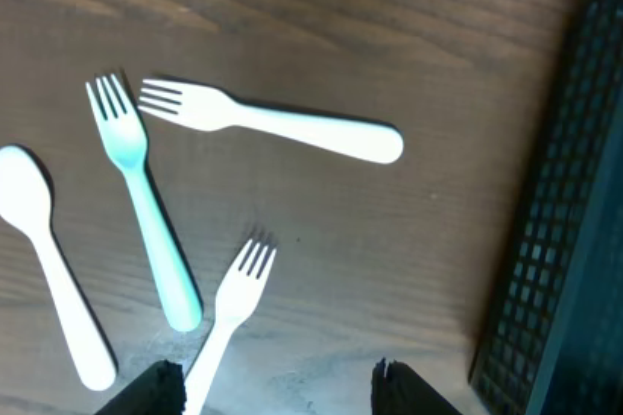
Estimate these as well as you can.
To reach the handle at (173,281), the hand has to go left.
Horizontally, the spoon at (18,184) is offset from the gripper to the left.
To line up with the black basket at (616,362), the gripper must shift right.
The depth of the spoon at (18,184) is 0.298 m.
Measured along the approach axis, the fingertips are short of the white fork at (190,105) by 0.228 m.
Projected onto the approach axis, the distance from the fingertips to the black basket at (616,362) comes to 0.174 m.
The lateral offset of the white fork at (190,105) from the gripper fingertips is 0.051 m to the left.
